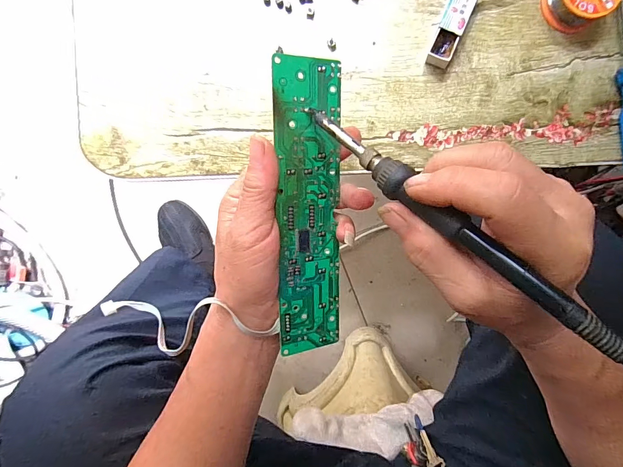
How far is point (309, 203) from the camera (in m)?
0.243
